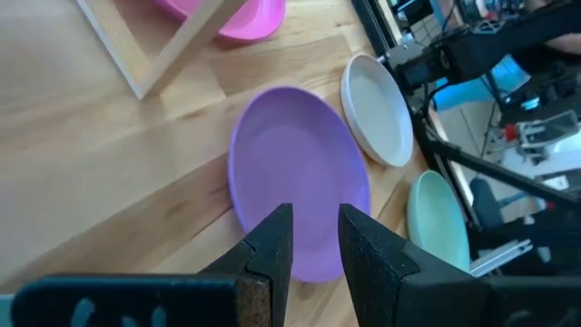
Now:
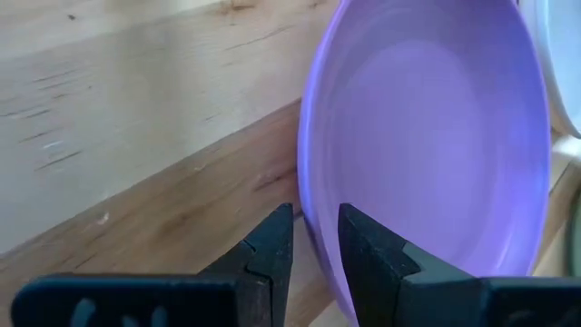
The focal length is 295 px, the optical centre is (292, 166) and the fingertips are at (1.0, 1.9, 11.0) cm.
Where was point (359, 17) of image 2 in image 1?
[256, 112]
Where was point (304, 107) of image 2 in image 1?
[227, 155]
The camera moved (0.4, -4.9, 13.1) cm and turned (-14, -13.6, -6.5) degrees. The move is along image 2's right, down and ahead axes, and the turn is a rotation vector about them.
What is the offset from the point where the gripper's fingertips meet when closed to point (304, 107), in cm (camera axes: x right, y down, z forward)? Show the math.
Same point in image 1: (227, 155)
Lens distortion: small
Corrected for the turn = (227, 155) rotated by (14, 13.6, 6.5) degrees = (303, 78)
Disparity in y = 78 - 107 = -29 px
Pixels from centre = 78 - 166 = -88 px
Depth = (focal length × move down - pixels from centre × move ahead) / disparity = (295 × (-4.9) - (-88) × 13.1) / (-29) = (-1445.5 - (-1152.8)) / (-29) = -292.7 / (-29) = 10.1 cm
Right of the camera = (x - centre x) × depth / focal length = (304 - 292) × 10.1 / 295 = 0.4 cm
Down from the camera = (y - centre y) × depth / focal length = (107 - 166) × 10.1 / 295 = -2.0 cm
Offset = (right, down, depth) - fingertips = (0.4, -2.0, 10.1) - (1.0, 1.9, 11.0) = (-0.6, -3.9, -0.9) cm
Would closing now pinch that exact spot? no
